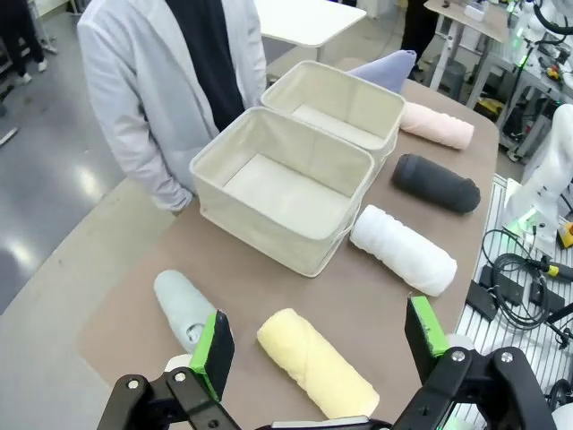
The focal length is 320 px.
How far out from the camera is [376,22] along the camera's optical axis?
10.616 feet

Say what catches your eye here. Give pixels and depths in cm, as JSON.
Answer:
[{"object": "floor", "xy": [86, 183], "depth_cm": 178.5}]

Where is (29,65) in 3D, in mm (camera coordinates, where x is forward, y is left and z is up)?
(2733, 3142, 1877)

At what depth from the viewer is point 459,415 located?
563 mm

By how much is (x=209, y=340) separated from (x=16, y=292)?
1972 mm

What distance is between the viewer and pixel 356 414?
15.70 inches

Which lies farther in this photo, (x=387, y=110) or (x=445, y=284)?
(x=387, y=110)

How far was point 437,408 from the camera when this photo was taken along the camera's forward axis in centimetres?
6.6

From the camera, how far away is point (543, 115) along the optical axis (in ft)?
5.50

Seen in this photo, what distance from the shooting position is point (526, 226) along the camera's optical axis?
810mm

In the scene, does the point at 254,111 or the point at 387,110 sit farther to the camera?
the point at 387,110

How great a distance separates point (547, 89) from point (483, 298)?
5.795 ft

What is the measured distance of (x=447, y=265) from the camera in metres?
0.53

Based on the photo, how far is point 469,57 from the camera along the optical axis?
2.83m

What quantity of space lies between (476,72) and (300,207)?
2.86 metres

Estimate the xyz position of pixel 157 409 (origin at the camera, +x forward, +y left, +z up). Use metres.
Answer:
(0.087, 0.042, -0.062)

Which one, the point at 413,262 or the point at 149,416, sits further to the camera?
the point at 413,262

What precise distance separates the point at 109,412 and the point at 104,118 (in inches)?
25.14
